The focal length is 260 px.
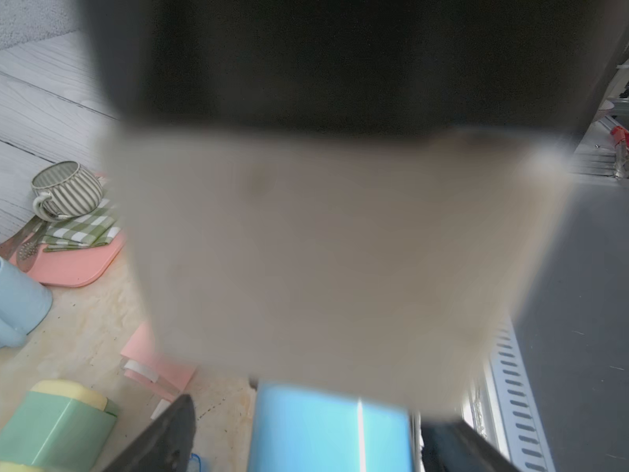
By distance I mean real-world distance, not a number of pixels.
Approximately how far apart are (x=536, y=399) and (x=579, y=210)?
0.392 meters

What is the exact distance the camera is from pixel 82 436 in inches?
8.97

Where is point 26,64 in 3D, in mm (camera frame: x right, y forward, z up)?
(-529, 470, 293)

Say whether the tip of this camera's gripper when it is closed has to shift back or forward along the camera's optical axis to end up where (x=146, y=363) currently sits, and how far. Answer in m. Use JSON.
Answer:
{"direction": "forward", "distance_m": 0.152}

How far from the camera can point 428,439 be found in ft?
0.275

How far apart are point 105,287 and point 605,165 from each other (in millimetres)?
1011

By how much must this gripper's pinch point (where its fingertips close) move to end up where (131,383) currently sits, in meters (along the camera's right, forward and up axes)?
(-0.216, 0.206, -0.111)

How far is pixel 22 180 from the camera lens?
0.470 metres

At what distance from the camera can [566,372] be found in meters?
0.321

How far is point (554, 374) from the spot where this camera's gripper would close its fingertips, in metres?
0.377

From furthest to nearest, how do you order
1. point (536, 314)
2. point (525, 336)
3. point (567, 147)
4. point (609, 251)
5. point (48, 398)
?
point (567, 147), point (609, 251), point (536, 314), point (525, 336), point (48, 398)

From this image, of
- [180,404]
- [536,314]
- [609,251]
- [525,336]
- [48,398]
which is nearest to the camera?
[180,404]

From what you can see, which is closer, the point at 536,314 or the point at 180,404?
the point at 180,404

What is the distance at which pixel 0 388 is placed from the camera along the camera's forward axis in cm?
29.1

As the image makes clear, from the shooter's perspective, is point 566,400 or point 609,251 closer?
point 566,400

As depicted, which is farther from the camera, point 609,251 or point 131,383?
point 609,251

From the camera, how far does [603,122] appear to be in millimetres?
769

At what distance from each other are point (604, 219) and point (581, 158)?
8.39 inches

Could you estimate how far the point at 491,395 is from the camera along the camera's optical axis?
0.300 m

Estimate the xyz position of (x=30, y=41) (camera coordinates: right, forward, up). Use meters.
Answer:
(-0.524, 0.476, 0.335)

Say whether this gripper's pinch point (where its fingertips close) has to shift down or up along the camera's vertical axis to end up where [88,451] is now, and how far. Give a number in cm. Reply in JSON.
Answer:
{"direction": "down", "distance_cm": 14.1}

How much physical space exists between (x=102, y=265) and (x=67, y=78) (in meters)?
0.404

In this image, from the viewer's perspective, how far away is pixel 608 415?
290 millimetres

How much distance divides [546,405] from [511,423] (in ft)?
0.164

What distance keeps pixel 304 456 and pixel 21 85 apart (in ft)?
2.403

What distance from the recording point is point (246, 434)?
26.9 cm

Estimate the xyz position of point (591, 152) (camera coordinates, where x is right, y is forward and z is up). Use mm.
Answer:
(638, 660, 180)
